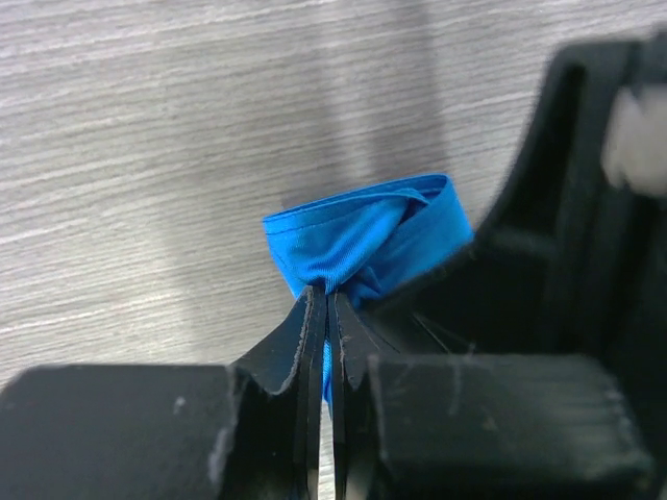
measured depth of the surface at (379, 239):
6.2 inches.
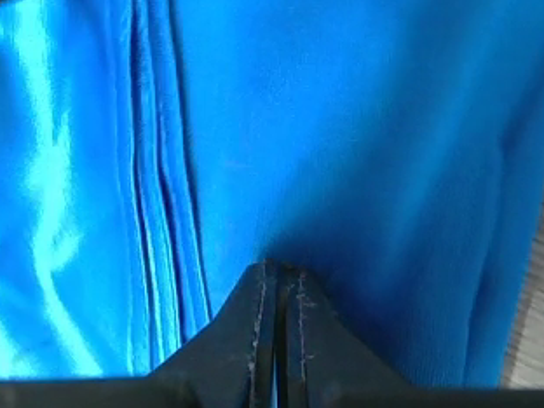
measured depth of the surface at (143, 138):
5.9 inches.
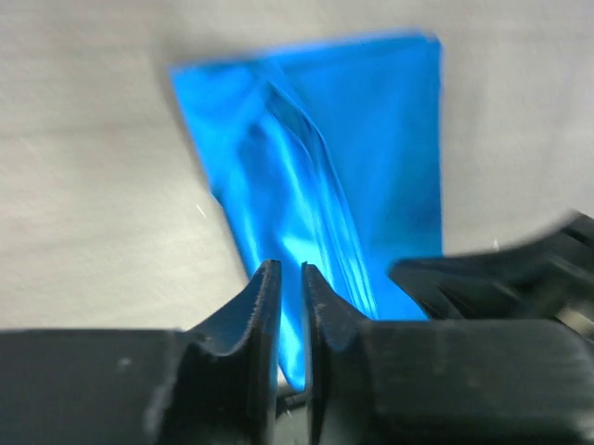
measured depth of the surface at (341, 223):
10.7 inches.
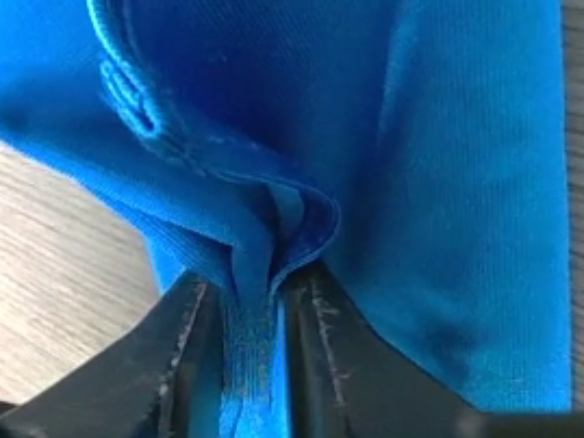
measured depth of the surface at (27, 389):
11.3 inches.
